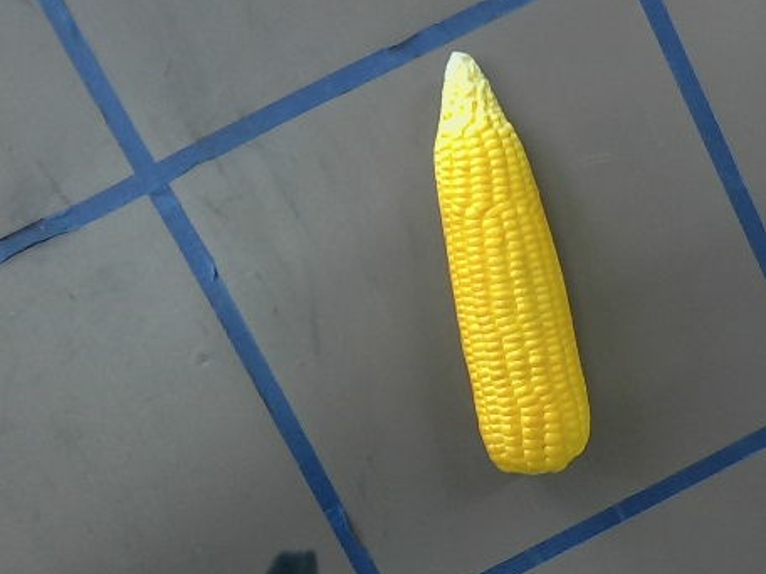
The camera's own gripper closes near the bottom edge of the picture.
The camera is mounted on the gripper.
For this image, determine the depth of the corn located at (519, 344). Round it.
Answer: It's roughly 32 cm from the lens.
